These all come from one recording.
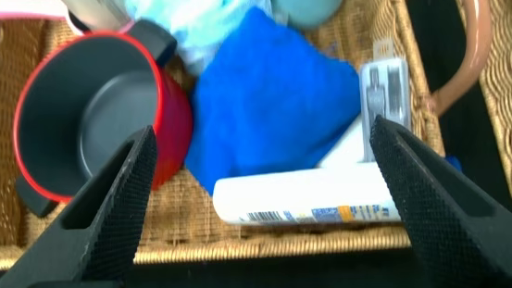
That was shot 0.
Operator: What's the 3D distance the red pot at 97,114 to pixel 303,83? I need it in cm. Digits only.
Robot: 22.6
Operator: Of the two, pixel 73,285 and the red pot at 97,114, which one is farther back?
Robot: red pot at 97,114
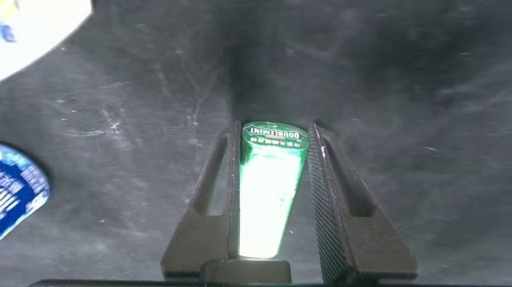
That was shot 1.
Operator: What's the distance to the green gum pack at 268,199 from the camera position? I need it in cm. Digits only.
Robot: 12.6
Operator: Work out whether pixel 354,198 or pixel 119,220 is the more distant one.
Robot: pixel 119,220
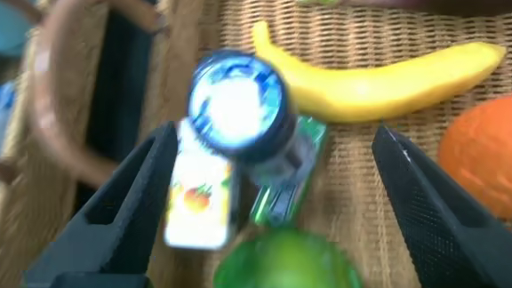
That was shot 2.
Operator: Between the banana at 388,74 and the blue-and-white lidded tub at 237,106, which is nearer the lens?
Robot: blue-and-white lidded tub
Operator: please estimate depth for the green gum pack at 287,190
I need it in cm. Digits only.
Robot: 19.0
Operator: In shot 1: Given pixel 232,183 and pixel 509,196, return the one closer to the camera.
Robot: pixel 232,183
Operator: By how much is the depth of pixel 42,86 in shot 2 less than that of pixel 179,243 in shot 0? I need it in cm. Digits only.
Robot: 16.5
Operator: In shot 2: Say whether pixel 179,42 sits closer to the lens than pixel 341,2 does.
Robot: yes
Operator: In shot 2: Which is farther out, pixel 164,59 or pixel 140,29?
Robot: pixel 140,29
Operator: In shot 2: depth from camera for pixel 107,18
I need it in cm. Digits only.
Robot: 27.5
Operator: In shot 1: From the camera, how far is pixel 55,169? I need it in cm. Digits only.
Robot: 14.3
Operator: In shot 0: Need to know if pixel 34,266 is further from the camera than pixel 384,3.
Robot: no
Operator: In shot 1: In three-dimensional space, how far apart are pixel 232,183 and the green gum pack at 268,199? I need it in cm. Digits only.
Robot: 3.9
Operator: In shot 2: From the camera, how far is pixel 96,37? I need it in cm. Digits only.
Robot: 26.0
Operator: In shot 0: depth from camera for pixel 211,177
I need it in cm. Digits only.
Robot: 26.4
